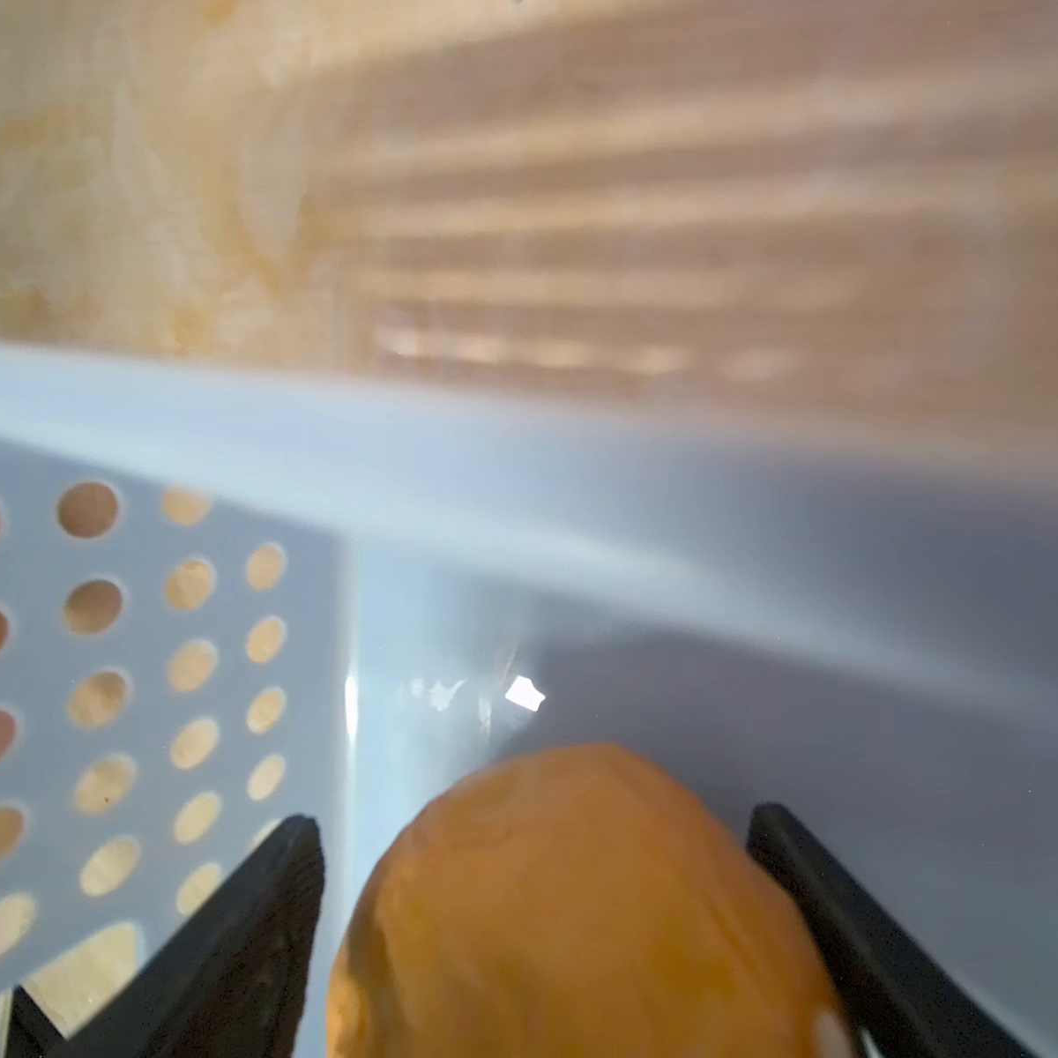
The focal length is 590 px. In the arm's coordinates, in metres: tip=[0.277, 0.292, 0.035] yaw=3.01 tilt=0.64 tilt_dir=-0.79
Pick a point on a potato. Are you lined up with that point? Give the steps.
Potato: at (580, 915)
Where the gripper would land if lowered vertically: (538, 847)
Gap right in the image ≈ 0.018 m
Gap up in the image ≈ 0.009 m, ignoring height (the point only appears below the landing spot because of the viewpoint)
Image right, in the arm's axes = (cos(yaw), sin(yaw)) = (cos(3.01), sin(3.01)) = (-0.991, 0.131)
Image up, in the arm's axes = (-sin(yaw), cos(yaw)) = (-0.131, -0.991)
Move = gap right × image right + gap up × image up = 0.018 × (-0.991, 0.131) + 0.009 × (-0.131, -0.991) = (-0.019, -0.007) m
Goal = tip + move = (0.277, 0.292) + (-0.019, -0.007) = (0.258, 0.285) m
Distance to move = √((-0.019)² + (-0.007)²) = 0.02025 m
Lined up (within 0.02 m)? 0.02025 ≥ 0.02, so no
